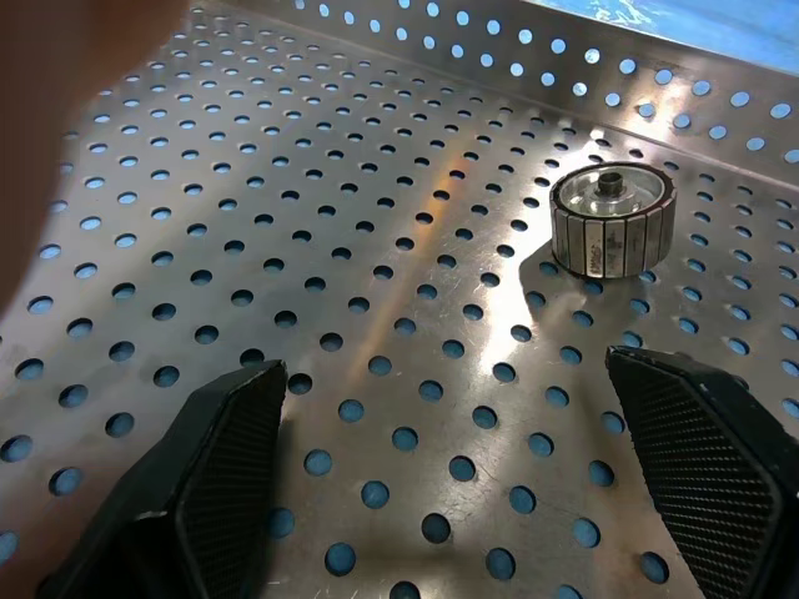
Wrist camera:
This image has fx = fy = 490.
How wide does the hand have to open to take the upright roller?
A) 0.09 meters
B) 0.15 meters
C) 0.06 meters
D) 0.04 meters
D)

